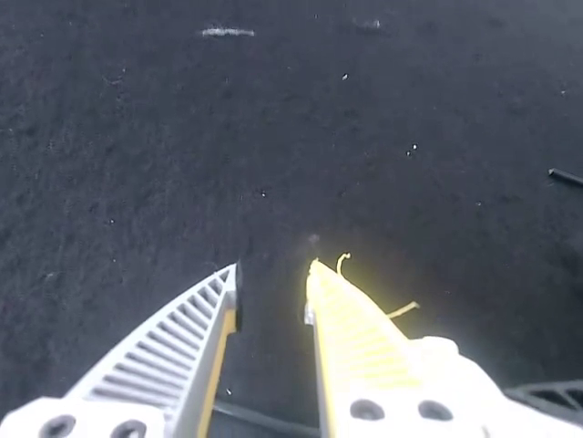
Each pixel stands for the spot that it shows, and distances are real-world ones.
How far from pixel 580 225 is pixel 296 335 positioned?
0.164 m

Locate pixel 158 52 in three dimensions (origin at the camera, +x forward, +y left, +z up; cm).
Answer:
(24.6, 7.3, 9.4)

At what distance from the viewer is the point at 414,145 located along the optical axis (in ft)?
0.769

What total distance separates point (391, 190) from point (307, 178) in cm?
4.5

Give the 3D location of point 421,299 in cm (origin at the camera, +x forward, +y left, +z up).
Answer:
(19.1, -6.4, -4.0)

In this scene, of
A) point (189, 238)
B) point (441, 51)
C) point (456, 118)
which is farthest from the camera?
point (441, 51)

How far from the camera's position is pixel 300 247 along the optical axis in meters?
0.196

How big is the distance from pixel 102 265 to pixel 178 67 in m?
0.124

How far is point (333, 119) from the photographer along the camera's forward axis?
0.237 meters

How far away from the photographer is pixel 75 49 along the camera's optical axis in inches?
9.37

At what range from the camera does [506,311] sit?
0.632 feet

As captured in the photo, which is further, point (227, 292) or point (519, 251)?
point (519, 251)

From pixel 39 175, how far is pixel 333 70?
173mm

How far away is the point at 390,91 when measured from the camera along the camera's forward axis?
25.2 cm

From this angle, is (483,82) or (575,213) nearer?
(575,213)

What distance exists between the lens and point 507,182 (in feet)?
0.749

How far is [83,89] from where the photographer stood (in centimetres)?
22.5

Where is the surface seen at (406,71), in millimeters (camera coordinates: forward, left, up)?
(263, -79, 89)

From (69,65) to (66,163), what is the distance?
0.067m

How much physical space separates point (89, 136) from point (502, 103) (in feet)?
0.787

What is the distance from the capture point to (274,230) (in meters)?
0.199

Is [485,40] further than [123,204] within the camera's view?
Yes

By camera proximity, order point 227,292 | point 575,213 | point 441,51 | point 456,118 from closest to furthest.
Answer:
point 227,292, point 575,213, point 456,118, point 441,51
